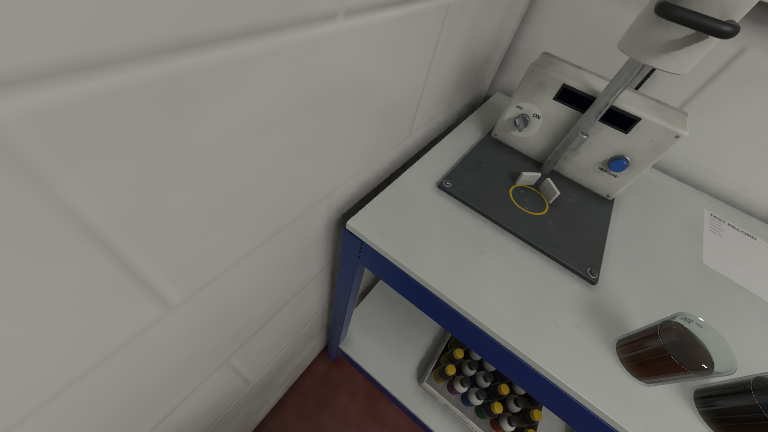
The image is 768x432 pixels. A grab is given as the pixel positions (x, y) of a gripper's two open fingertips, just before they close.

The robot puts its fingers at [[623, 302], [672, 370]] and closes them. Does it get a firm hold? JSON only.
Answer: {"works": false, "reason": "finger_hits_object"}

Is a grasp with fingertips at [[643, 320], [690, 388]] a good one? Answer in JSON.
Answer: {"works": true}

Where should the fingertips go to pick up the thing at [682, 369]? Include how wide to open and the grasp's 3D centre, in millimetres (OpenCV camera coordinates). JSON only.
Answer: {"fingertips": [[635, 319], [688, 391]], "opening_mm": 85, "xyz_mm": [348, 173, 360]}

